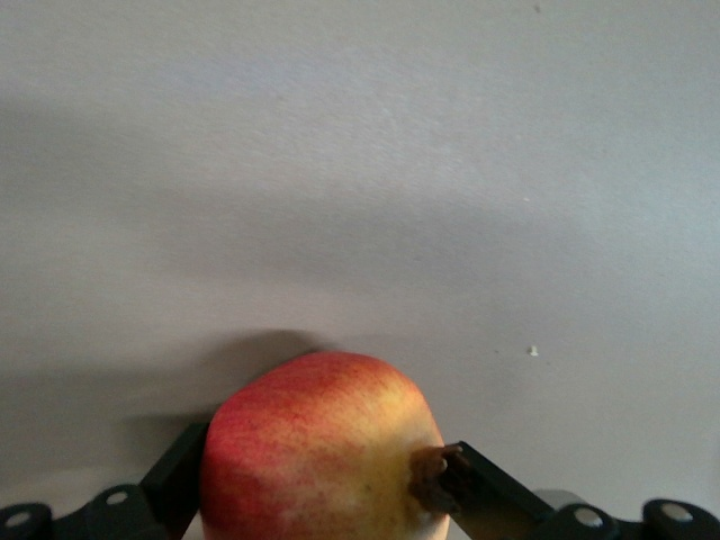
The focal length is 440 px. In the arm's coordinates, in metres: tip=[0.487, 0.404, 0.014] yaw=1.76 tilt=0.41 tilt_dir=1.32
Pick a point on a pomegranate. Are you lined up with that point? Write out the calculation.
Pomegranate: at (323, 449)
Spot straight below the gripper: (334, 430)
Error right in the image ≈ -0.015 m
Error up in the image ≈ 0.024 m, ignoring height (the point only appears below the landing spot because of the viewpoint)
Image right, in the arm's axes = (cos(yaw), sin(yaw)) = (cos(1.76), sin(1.76)) = (-0.188, 0.982)
Image up, in the arm's axes = (-sin(yaw), cos(yaw)) = (-0.982, -0.188)
Move = error right × image right + error up × image up = -0.015 × (-0.188, 0.982) + 0.024 × (-0.982, -0.188) = (-0.021, -0.019) m
Goal = tip + move = (0.487, 0.404) + (-0.021, -0.019) = (0.466, 0.385) m
Distance to move = √((-0.021)² + (-0.019)²) = 0.028 m
Lined up (within 0.02 m)? 0.028 ≥ 0.02, so no
